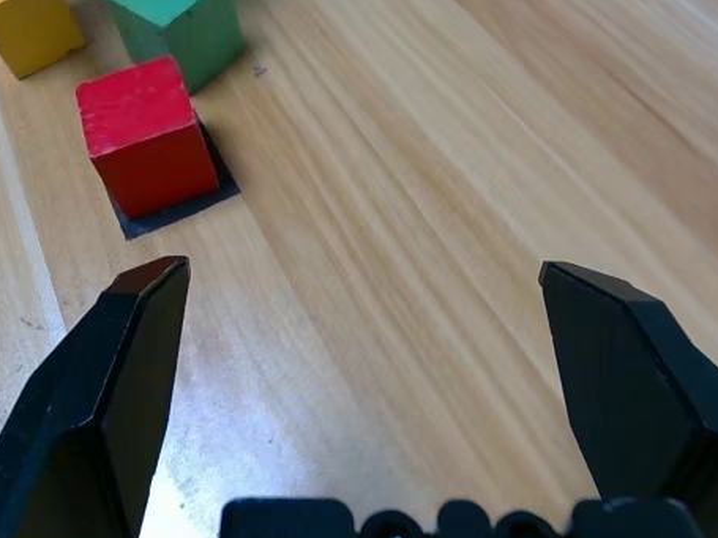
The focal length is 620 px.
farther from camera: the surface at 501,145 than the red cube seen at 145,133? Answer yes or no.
yes

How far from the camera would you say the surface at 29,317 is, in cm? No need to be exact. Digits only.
22

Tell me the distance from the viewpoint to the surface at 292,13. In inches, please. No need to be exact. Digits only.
12

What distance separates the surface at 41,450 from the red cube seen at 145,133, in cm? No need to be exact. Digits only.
16

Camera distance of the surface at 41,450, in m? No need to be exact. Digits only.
0.07

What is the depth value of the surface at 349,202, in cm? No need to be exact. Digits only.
25

